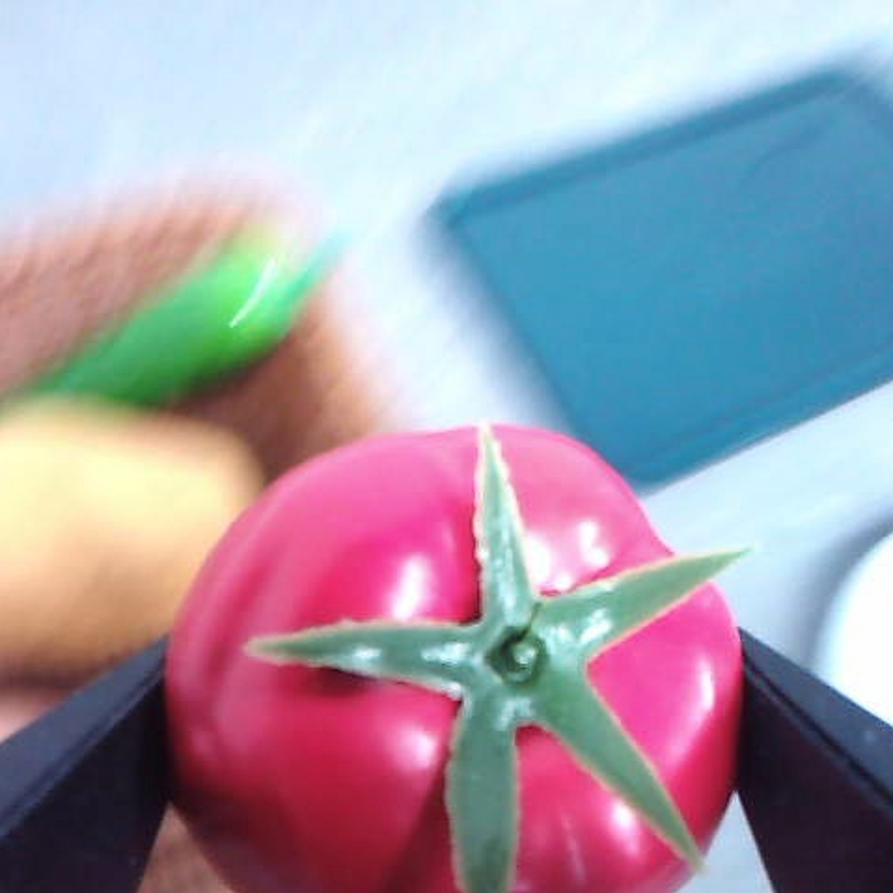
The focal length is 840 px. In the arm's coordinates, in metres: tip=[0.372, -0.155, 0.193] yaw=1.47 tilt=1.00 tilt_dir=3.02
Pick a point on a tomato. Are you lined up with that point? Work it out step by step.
Tomato: pixel (461, 653)
Where the gripper would land, going straight down: (462, 651)
Gap right in the picture ~ 0.000 m
Gap up in the picture ~ -0.010 m
Picture right, in the arm's axes = (cos(yaw), sin(yaw)) = (cos(1.47), sin(1.47)) = (0.101, 0.995)
Picture up, in the arm's axes = (-sin(yaw), cos(yaw)) = (-0.995, 0.101)
Move = gap right * picture right + gap up * picture up = 0.000 * (0.101, 0.995) + (-0.010) * (-0.995, 0.101) = (0.010, -0.001) m
Goal = tip + move = (0.372, -0.155) + (0.010, -0.001) = (0.382, -0.156) m
Distance to move = sqrt(0.010**2 + (-0.001)**2) = 0.010 m
Lined up (within 0.02 m)? 0.010 < 0.02, so yes
